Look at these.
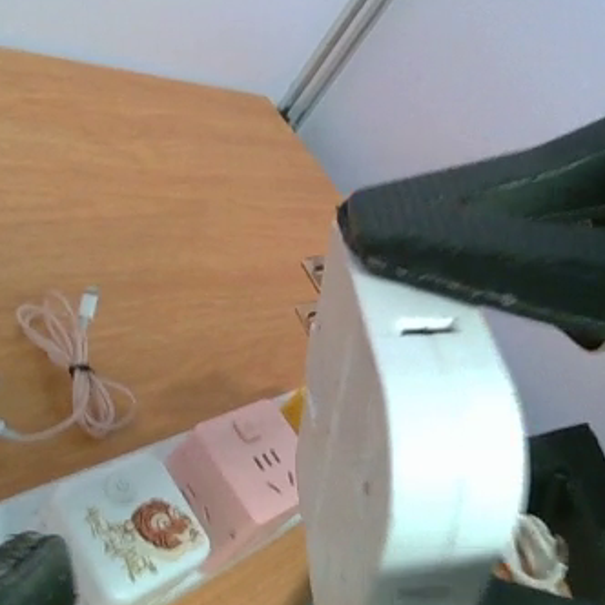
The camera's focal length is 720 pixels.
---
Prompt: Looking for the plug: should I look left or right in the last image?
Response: Right.

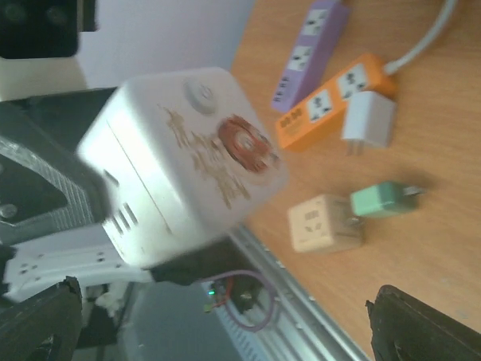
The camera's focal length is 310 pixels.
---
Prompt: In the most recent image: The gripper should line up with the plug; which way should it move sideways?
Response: Right.

